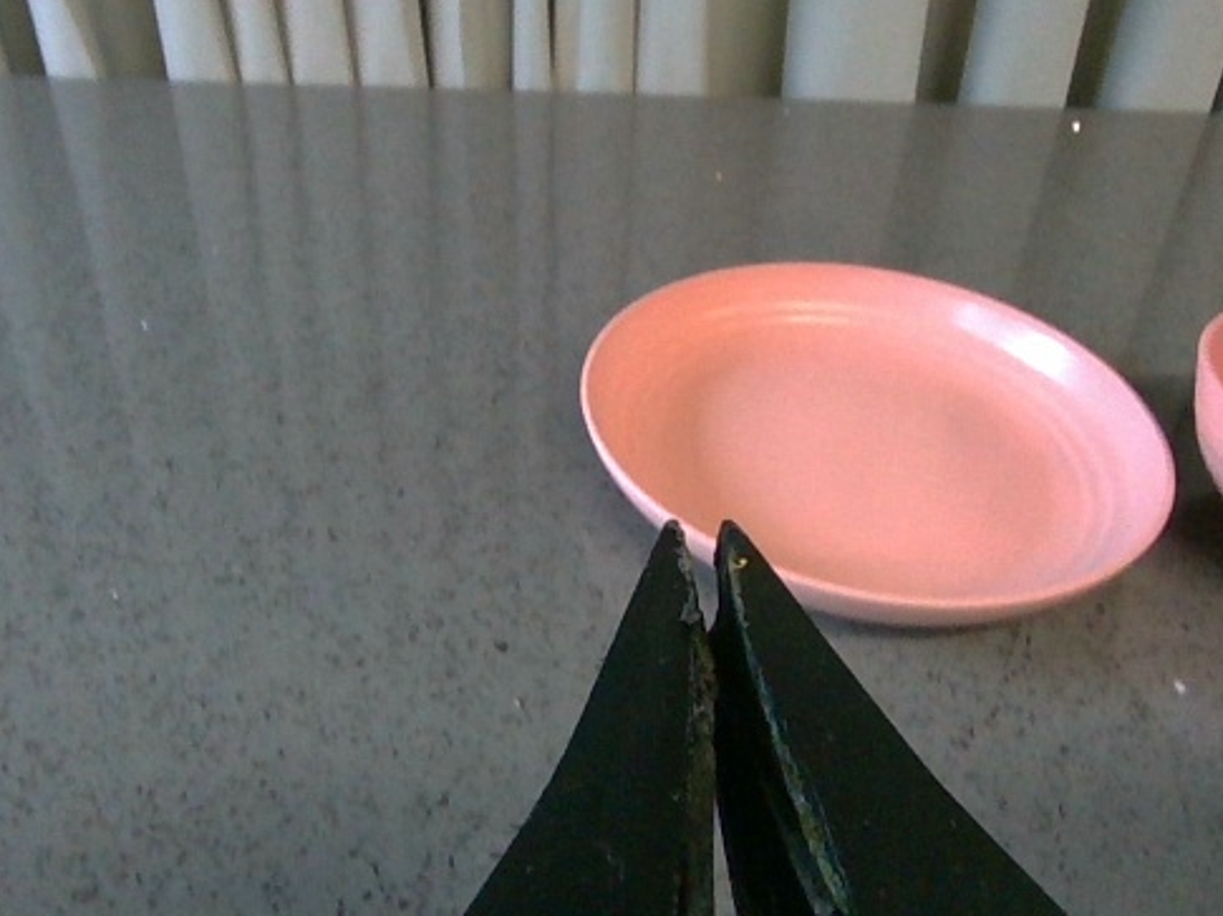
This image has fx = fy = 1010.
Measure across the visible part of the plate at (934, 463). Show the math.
Actual size ≈ 18.6 cm
Edges: (582, 371), (1167, 517)
Size in the image = √((1167 − 582)² + (517 − 371)²) = 603 px
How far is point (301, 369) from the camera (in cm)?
40.2
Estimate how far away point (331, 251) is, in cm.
49.7
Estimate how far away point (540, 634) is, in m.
0.284
